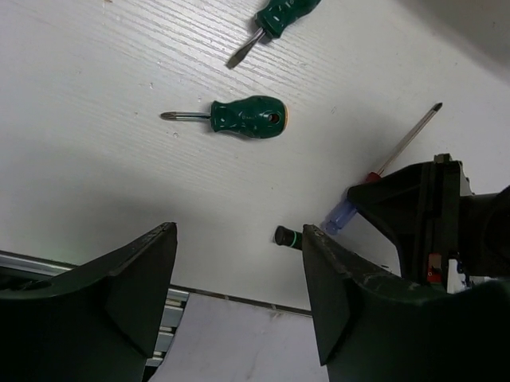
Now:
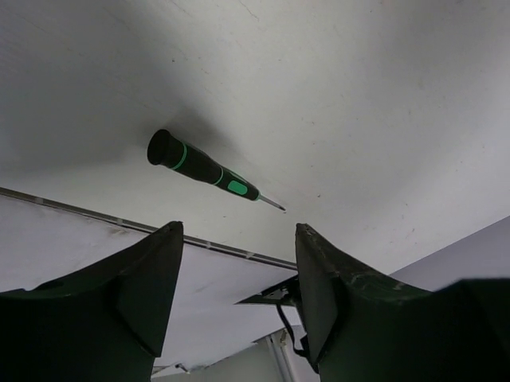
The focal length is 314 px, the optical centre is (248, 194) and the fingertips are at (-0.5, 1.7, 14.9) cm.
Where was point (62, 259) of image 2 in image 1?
[246, 351]
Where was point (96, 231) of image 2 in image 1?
[262, 318]
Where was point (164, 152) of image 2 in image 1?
[283, 237]
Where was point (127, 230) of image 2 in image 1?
[281, 312]
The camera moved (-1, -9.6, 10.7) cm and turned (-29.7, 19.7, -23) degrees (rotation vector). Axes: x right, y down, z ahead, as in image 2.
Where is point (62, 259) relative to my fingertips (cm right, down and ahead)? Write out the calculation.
Same point in image 1: (246, 351)
Lens distortion: small
With the camera's turn undone = (246, 351) rotated by (29.7, -19.7, 23) degrees = (110, 150)
Parallax in y = 150 − 259 = -109 px
Pixels from centre = 150 − 194 = -44 px
Depth = (focal length × move down − pixels from centre × move ahead) ÷ parallax = (314 × (-9.6) − (-44) × 10.7) ÷ (-109) = (-3014.4 − (-470.8)) ÷ (-109) = -2543.6 ÷ (-109) = 23.3 cm
Right of the camera ≈ -14.0 cm
Down from the camera ≈ 4.9 cm
Offset = (right, down, depth) − fingertips = (-14.0, 4.9, 23.3) − (-0.5, 1.7, 14.9) = (-13.5, 3.2, 8.4) cm
Between the fingers? no
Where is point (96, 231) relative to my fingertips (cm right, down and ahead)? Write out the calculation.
Same point in image 1: (262, 318)
Lens distortion: small
With the camera's turn undone = (262, 318) rotated by (29.7, -19.7, 23) degrees = (136, 127)
Parallax in y = 127 − 231 = -104 px
Pixels from centre = 127 − 194 = -67 px
Depth = (focal length × move down − pixels from centre × move ahead) ÷ parallax = (314 × (-9.6) − (-67) × 10.7) ÷ (-104) = (-3014.4 − (-716.9)) ÷ (-104) = -2297.5 ÷ (-104) = 22.1 cm
Right of the camera ≈ -10.8 cm
Down from the camera ≈ 2.7 cm
Offset = (right, down, depth) − fingertips = (-10.8, 2.7, 22.1) − (-0.5, 1.7, 14.9) = (-10.3, 1.0, 7.2) cm
Between the fingers? no
